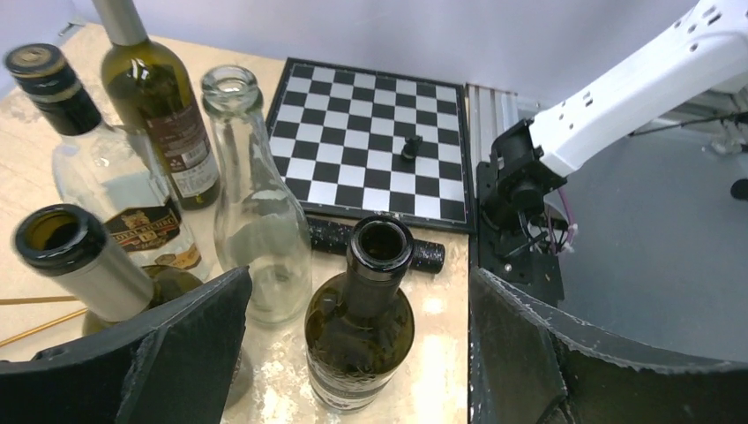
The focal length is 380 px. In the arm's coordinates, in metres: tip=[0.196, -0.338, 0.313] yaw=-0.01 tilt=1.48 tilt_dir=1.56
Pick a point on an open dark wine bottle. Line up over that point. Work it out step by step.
Open dark wine bottle: pixel (362, 321)
Where the gripper would land: (349, 348)
Offset right in the image ≈ 0.006 m
Offset up in the image ≈ 0.008 m
Image right, in the arm's axes = (cos(yaw), sin(yaw)) = (cos(-0.01), sin(-0.01)) = (1.000, -0.010)
Image up, in the arm's axes = (-sin(yaw), cos(yaw)) = (0.010, 1.000)
Move = offset right · image right + offset up · image up = 0.006 · (1.000, -0.010) + 0.008 · (0.010, 1.000) = (0.006, 0.008) m
Goal = tip + move = (0.196, -0.338) + (0.006, 0.008) = (0.202, -0.330) m
Distance to move = √(0.006² + 0.008²) = 0.010 m
Lined up already (within 0.02 m)? 0.010 < 0.02, so yes
